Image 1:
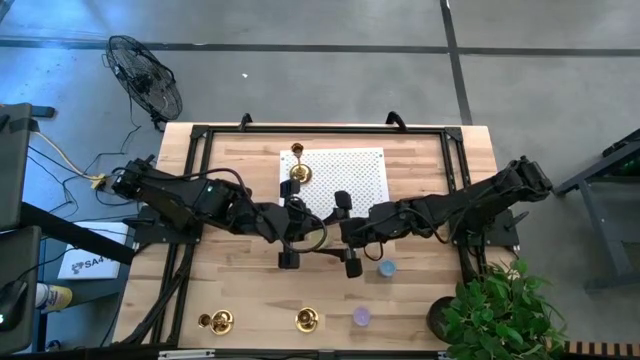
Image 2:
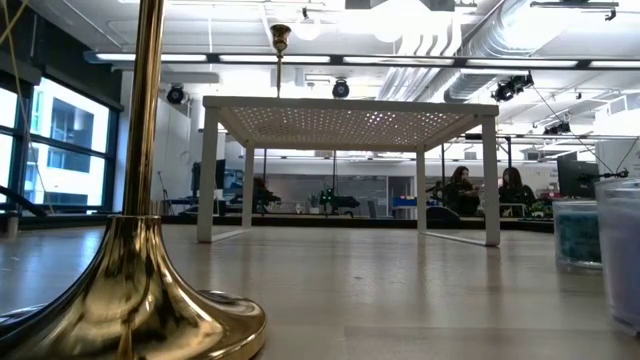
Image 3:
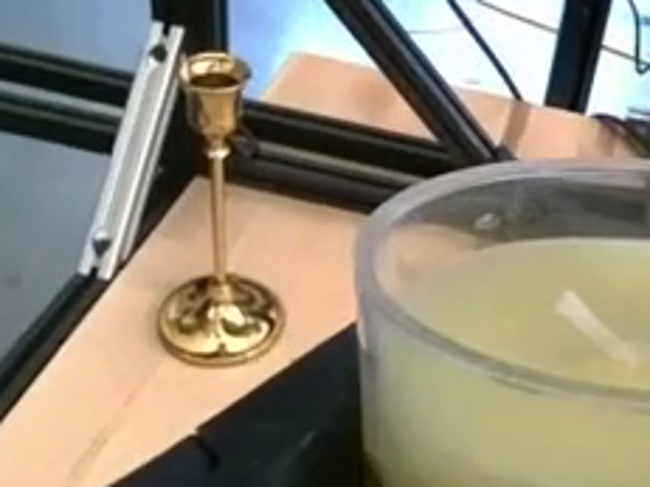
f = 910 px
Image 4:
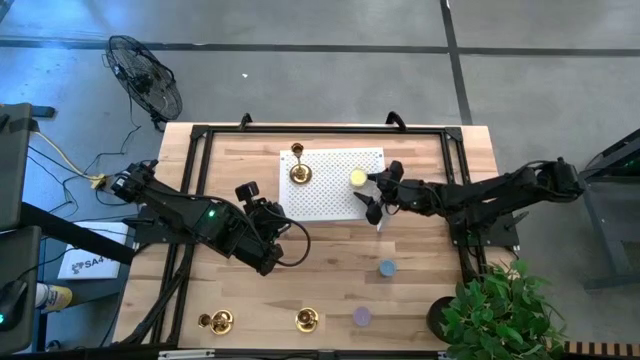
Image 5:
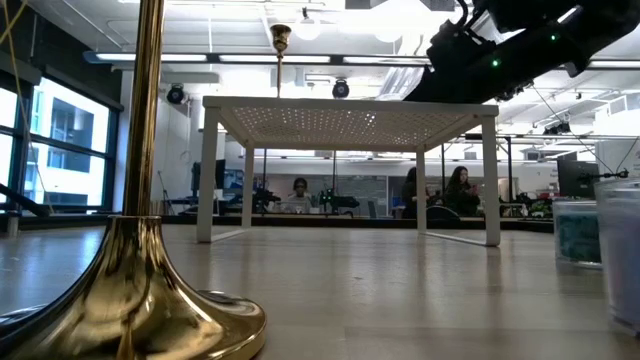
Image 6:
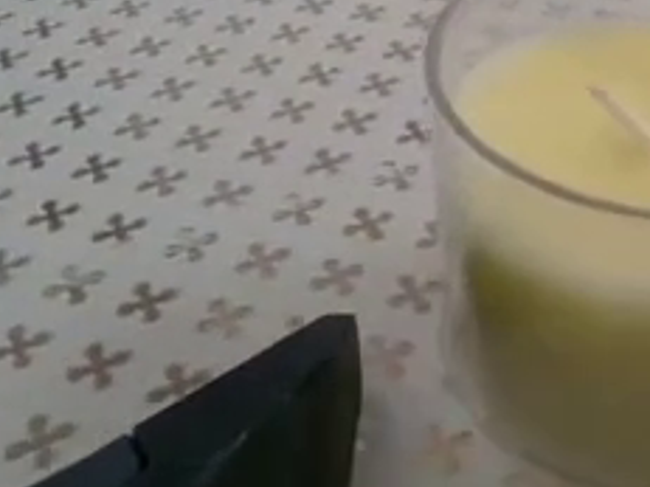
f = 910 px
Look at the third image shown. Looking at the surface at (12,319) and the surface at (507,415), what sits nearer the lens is the surface at (507,415).
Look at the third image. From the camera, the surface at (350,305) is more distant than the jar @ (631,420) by 48.5 cm.
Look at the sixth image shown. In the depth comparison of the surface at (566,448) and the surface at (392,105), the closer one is the surface at (566,448).
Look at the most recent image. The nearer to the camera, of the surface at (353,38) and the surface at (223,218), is the surface at (223,218).
